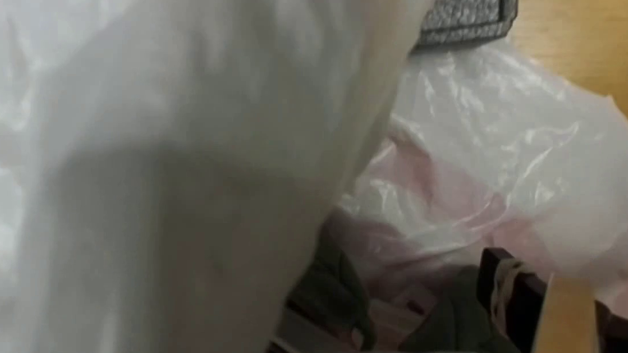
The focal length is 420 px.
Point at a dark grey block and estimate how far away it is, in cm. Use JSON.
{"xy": [468, 17], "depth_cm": 17.1}
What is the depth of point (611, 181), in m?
0.199
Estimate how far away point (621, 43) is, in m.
0.193
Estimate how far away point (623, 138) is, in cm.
19.7
